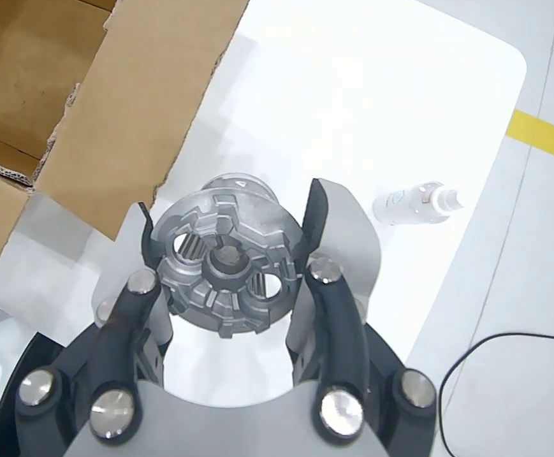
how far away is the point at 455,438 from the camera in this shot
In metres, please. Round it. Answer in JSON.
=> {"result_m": 0.97}
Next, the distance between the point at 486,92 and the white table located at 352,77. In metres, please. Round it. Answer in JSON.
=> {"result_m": 0.17}
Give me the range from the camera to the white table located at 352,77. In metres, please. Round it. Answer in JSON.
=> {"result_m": 0.38}
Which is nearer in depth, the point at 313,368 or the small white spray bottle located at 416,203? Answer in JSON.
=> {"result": "point at 313,368"}
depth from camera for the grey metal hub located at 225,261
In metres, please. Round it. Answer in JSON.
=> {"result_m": 0.12}
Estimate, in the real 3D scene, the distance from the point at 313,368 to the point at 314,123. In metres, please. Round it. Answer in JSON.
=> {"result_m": 0.34}
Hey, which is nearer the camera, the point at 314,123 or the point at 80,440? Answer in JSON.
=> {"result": "point at 80,440"}
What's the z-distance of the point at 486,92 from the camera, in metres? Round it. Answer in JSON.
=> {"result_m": 0.39}
